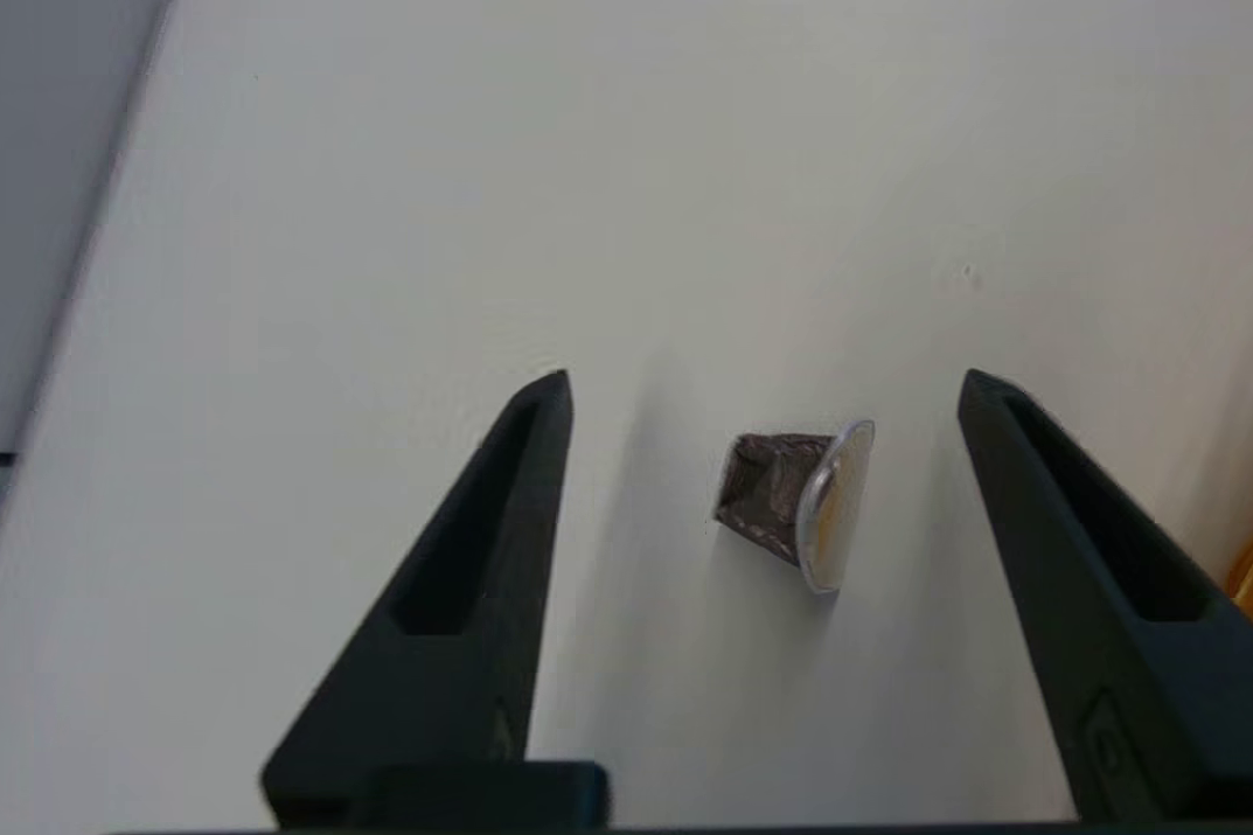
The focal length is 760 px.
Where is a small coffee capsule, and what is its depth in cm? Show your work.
Location: (794, 503)
Endpoints: (721, 478), (857, 509)
Span in pixels = √((857 − 721)² + (509 − 478)²) = 139 px
Physical span ≈ 3.0 cm
Depth = focal length × physical span ÷ span in pixels = 760 × 3.0 ÷ 139 = 16.4 cm
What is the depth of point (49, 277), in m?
0.200
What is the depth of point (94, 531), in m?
0.207
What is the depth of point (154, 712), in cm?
19.9
